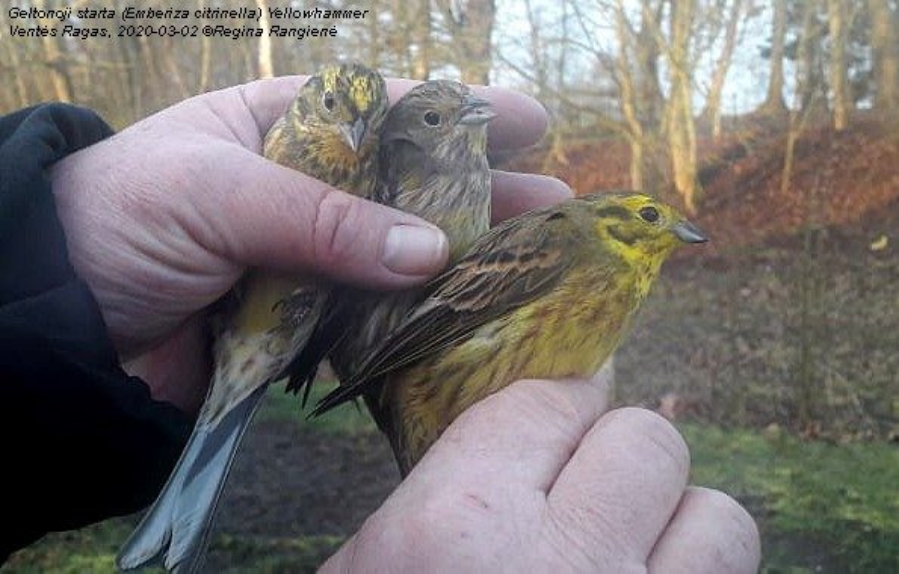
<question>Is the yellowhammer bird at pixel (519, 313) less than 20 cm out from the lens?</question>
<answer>no</answer>
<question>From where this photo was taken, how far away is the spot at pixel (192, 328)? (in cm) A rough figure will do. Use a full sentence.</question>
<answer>As far as I can tell, the spot at pixel (192, 328) is 44 cm from the camera.</answer>
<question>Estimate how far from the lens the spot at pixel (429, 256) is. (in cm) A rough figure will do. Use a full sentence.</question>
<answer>Seen from the camera, the spot at pixel (429, 256) lies at a depth of 38 cm.</answer>
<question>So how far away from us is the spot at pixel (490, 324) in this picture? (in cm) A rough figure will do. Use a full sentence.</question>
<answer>From where the picture was taken, the spot at pixel (490, 324) is about 39 cm away.</answer>
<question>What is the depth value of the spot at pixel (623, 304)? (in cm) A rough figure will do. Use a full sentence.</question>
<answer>Along the camera's viewing axis, the spot at pixel (623, 304) is 39 cm out.</answer>
